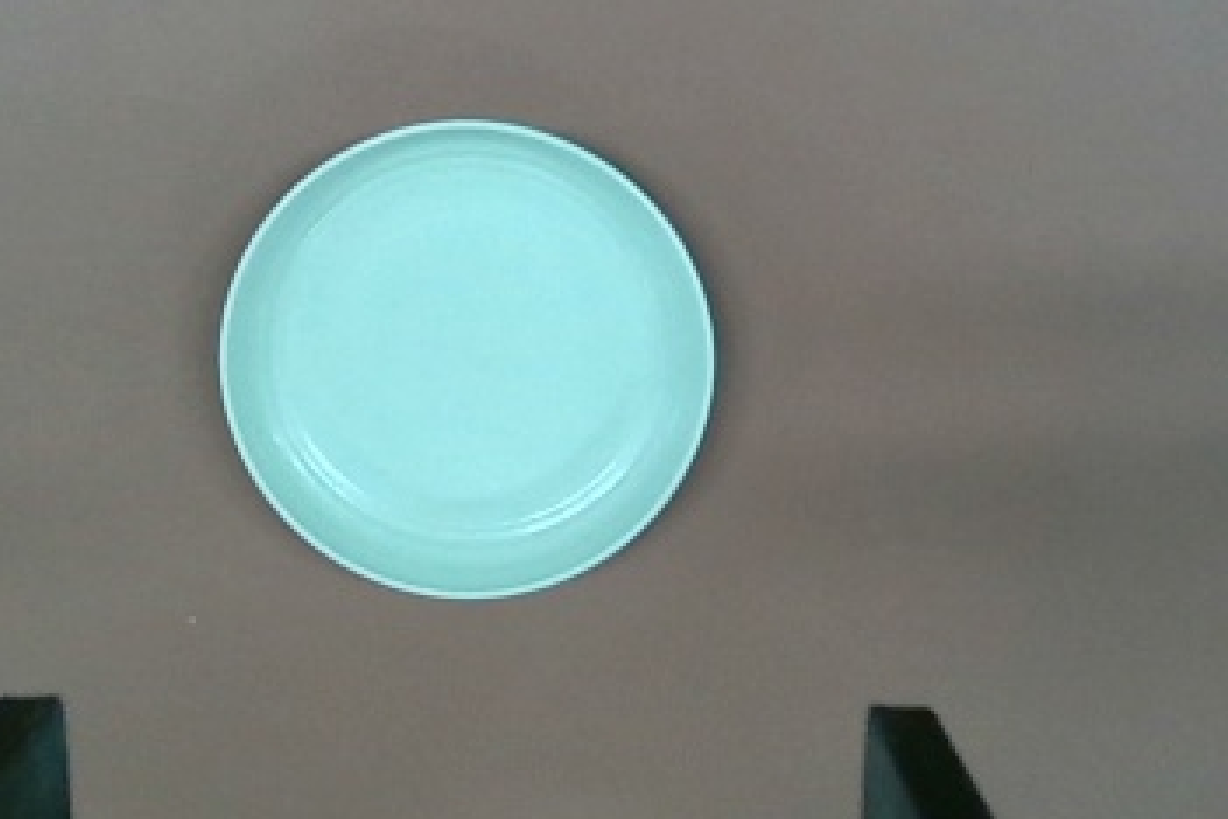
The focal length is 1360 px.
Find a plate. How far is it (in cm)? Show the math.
Pixel: (470, 334)
Endpoints: (222, 358), (711, 358)
Apparent size = 711 - 222 = 489 px
Actual size ~ 19.8 cm
Depth = focal length * actual size / apparent size = 1360 * 19.8 / 489 = 55.1 cm
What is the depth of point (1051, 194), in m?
0.56
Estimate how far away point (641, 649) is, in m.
0.59
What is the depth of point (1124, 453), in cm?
57.5
